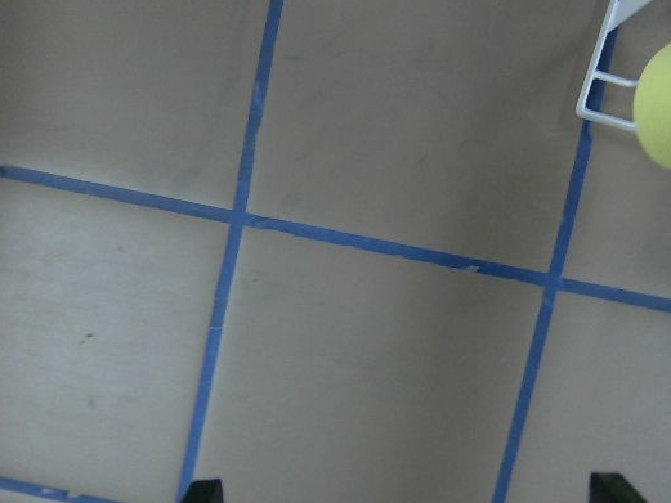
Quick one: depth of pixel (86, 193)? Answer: about 45.5 cm
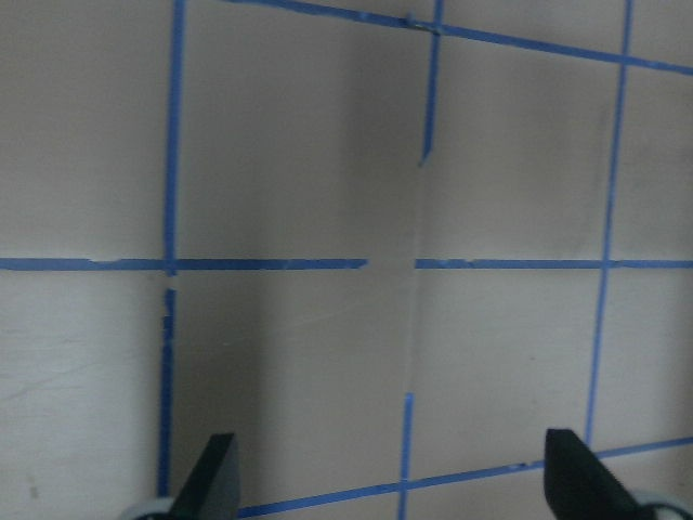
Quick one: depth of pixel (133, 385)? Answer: about 44.2 cm
